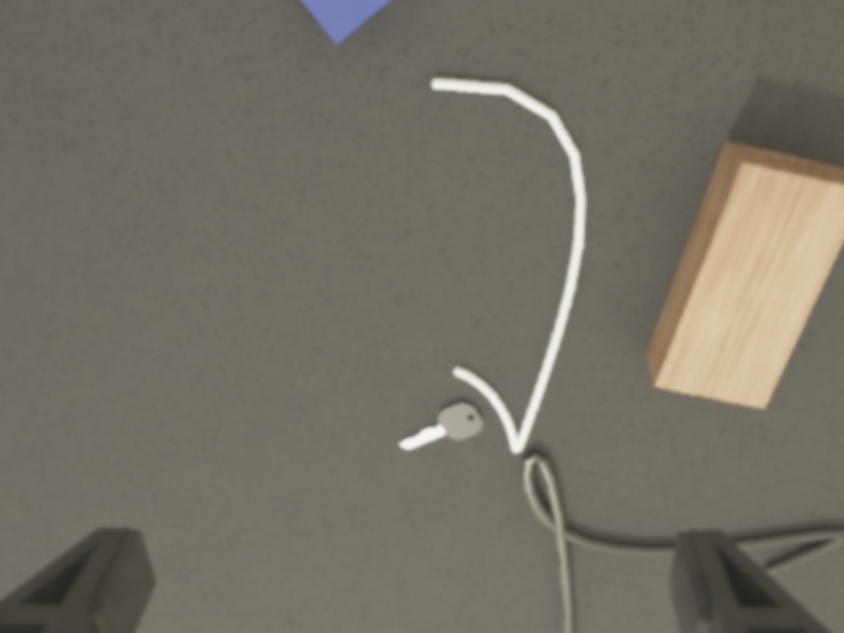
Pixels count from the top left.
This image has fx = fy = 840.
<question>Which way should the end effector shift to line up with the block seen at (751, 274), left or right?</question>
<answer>Right</answer>
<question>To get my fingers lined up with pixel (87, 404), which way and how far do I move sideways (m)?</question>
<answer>Left by 0.197 m</answer>
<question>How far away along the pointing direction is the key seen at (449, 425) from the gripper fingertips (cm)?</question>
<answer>About 26.4 cm</answer>
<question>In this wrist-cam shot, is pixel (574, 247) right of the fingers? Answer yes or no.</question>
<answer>Yes</answer>
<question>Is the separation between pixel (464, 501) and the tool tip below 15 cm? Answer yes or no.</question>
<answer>No</answer>
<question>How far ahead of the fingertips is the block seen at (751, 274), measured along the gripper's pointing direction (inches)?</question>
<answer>About 9.5 in</answer>
